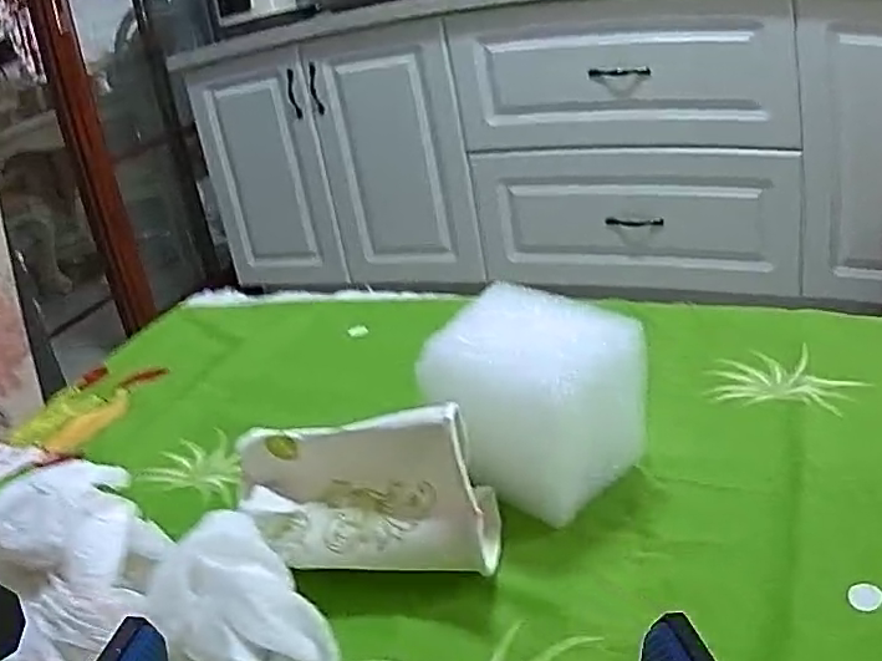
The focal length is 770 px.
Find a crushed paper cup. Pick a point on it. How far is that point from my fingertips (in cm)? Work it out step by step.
Where the fingertips would meet: at (409, 647), depth ≈ 12.9 cm
Crushed paper cup: at (376, 510), depth ≈ 24.1 cm
Forward = object depth − fingertip depth = 24.1 − 12.9 = 11.2 cm
Right of the fingertips ≈ -1.0 cm
Down from the fingertips ≈ -1.3 cm
Total distance = √(forward² + right² + down²) = √(11.2² + (-1.0)² + (-1.3)²) = 11.3 cm
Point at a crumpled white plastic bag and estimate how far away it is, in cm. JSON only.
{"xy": [149, 585], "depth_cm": 20.5}
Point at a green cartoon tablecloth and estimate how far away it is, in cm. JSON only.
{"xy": [834, 484], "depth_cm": 24.7}
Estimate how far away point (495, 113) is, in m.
1.555
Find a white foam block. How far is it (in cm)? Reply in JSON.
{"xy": [544, 410], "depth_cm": 23.7}
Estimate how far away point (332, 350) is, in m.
0.421
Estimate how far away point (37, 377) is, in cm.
76.1
